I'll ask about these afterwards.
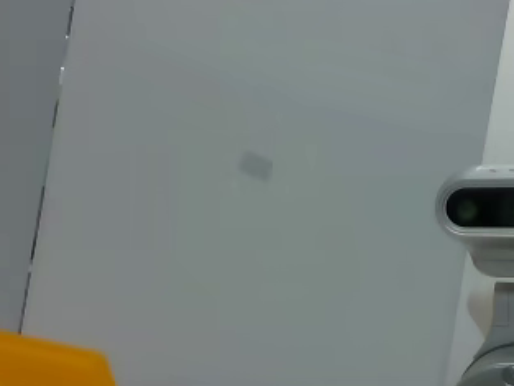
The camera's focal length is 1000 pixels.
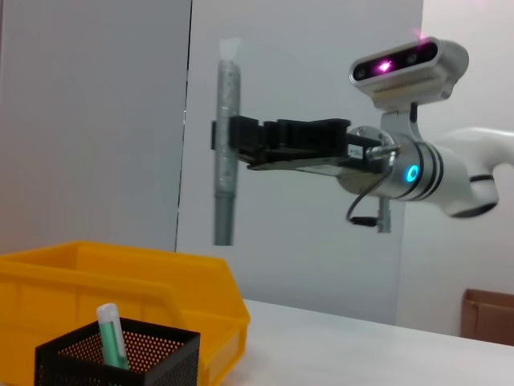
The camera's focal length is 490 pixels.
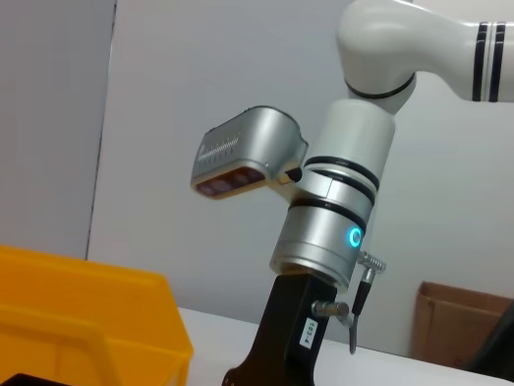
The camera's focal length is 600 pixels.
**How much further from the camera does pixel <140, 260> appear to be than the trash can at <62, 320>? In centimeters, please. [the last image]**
The extra depth of pixel <140, 260> over the trash can at <62, 320> is 49.4 cm.

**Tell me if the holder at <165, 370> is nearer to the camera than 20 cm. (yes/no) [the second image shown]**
No

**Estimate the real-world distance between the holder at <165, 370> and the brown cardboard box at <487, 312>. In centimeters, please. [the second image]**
The 3D distance between the holder at <165, 370> and the brown cardboard box at <487, 312> comes to 246.0 cm.

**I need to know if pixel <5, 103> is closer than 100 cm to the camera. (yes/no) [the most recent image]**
Yes

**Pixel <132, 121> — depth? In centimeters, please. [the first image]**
The distance from the camera to pixel <132, 121> is 95.3 cm.

